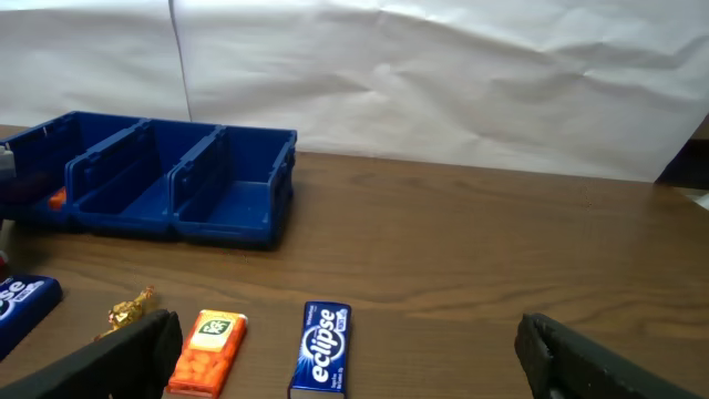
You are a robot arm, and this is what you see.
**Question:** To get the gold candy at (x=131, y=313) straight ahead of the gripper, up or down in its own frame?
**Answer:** Move down.

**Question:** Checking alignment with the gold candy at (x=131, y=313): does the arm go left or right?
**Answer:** From what I can see, left.

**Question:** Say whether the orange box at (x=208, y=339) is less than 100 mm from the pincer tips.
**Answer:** No.

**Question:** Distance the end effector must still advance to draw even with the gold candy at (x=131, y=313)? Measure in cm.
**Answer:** Something like 13.2 cm.

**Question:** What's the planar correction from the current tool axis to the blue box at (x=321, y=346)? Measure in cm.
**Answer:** Shift 2.4 cm to the left and 14.2 cm down.

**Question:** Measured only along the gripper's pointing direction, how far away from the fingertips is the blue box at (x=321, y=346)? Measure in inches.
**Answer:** Roughly 4.3 in.

